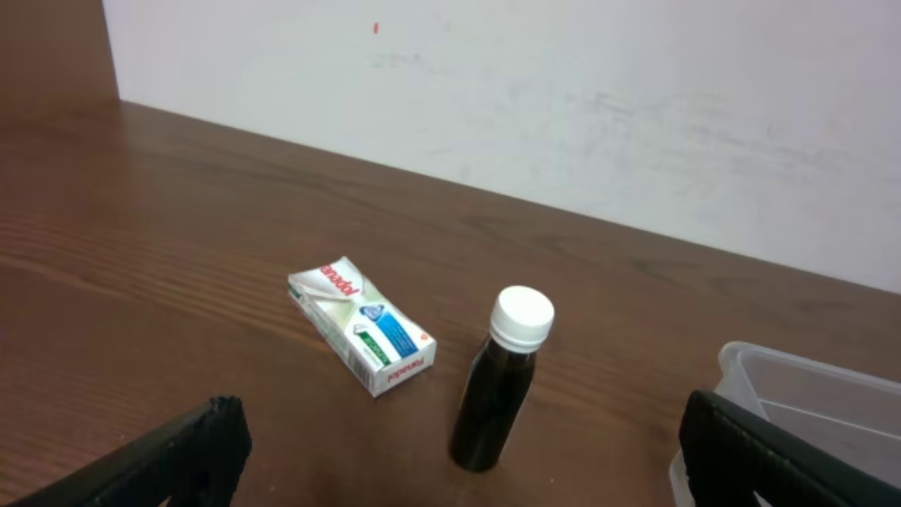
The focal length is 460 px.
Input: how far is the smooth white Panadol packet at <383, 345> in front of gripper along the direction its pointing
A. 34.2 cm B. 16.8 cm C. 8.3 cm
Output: B
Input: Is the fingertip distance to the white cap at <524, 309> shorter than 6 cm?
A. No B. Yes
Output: A
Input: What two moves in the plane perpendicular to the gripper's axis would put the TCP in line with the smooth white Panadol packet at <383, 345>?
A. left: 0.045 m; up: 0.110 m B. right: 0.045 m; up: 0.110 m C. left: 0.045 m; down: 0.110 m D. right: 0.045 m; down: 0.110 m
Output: C
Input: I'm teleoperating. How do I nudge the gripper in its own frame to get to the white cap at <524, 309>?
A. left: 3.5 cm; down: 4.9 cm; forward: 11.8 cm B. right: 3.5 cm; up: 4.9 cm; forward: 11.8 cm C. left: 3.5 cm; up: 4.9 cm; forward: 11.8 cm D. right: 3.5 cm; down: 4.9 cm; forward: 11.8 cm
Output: D
